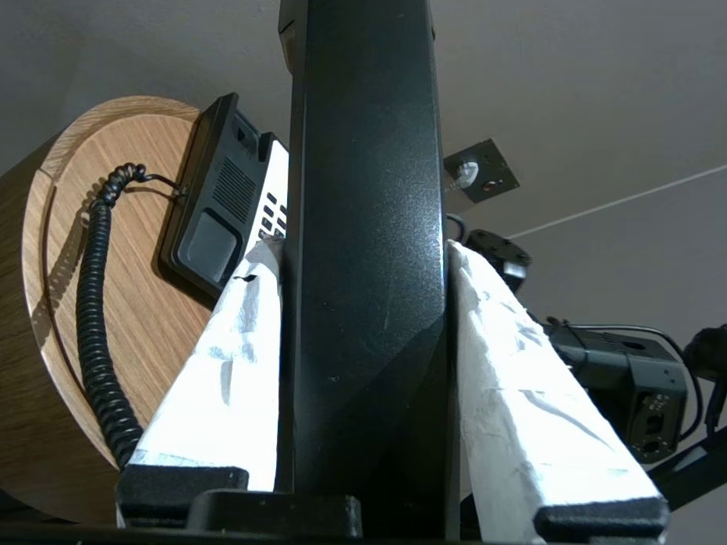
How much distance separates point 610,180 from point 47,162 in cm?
87.9

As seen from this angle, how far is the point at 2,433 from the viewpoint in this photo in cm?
33.8

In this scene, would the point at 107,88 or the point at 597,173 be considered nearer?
the point at 107,88

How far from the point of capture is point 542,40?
0.630 meters

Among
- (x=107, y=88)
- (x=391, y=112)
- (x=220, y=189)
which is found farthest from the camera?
(x=107, y=88)

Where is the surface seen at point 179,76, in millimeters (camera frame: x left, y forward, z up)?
(213, 577, 228)

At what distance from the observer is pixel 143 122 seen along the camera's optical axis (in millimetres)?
461

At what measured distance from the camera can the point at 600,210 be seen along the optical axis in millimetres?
1009

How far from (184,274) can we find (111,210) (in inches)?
3.04

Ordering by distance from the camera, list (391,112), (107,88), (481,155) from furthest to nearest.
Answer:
(481,155), (107,88), (391,112)

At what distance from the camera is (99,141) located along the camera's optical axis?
0.412 metres

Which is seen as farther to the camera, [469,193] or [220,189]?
[469,193]

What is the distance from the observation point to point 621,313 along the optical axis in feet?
3.094

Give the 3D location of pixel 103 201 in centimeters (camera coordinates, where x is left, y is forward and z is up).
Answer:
(20.2, 38.1, 5.6)

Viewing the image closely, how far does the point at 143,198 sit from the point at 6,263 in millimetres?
132

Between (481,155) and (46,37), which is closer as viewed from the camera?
(46,37)

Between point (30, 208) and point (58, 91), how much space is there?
0.310m

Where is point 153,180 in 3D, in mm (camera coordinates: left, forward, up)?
(187, 441, 82)

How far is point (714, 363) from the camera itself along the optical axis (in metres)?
0.296

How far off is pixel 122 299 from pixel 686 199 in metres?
0.933

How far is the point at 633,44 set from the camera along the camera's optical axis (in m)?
0.646

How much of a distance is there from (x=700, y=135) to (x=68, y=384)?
3.004 feet

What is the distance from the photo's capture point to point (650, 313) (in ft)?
3.007
